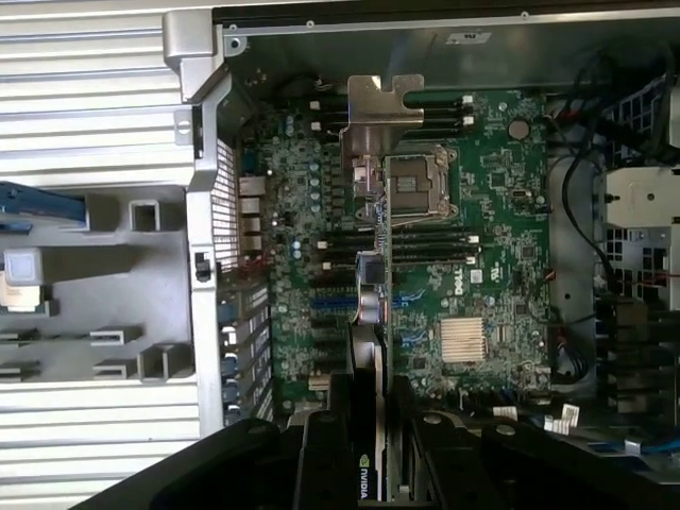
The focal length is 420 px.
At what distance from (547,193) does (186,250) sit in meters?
0.374

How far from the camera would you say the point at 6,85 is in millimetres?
442

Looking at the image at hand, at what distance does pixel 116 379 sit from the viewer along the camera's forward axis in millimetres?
453

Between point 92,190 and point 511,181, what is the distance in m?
0.433

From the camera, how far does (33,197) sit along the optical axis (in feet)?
1.109

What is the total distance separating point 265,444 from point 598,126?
0.446 metres

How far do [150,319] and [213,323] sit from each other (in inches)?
8.13

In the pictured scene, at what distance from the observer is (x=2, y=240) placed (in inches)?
17.32

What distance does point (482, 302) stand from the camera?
0.423 m

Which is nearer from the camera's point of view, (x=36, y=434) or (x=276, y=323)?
(x=276, y=323)

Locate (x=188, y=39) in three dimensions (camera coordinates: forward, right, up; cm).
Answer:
(27.0, -9.9, 14.2)

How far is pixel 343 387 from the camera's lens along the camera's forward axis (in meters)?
0.147

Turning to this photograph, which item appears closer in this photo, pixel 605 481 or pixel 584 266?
pixel 605 481

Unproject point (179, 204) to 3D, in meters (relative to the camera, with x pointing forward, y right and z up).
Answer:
(0.436, -0.168, 0.057)

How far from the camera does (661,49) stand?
0.321m

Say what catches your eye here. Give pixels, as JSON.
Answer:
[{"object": "gpu", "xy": [372, 286]}]

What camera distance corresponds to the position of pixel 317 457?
9.4 centimetres

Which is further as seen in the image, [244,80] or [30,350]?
[30,350]
